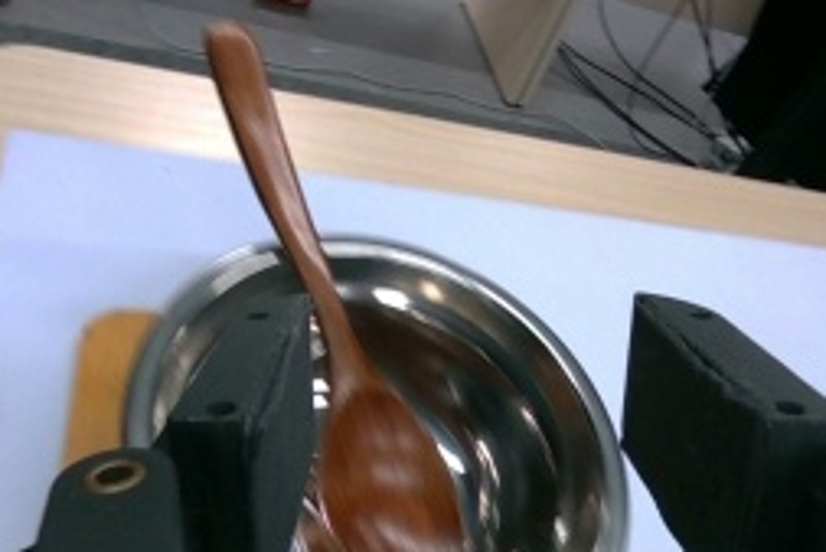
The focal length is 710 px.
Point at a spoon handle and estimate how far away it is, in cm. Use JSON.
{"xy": [233, 57], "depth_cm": 21.5}
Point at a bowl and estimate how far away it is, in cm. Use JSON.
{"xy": [488, 377], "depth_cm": 23.5}
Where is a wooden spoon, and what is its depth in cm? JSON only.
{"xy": [386, 498], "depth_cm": 20.0}
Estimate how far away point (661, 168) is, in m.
0.487
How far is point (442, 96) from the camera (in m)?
1.795
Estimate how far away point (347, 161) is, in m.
0.376
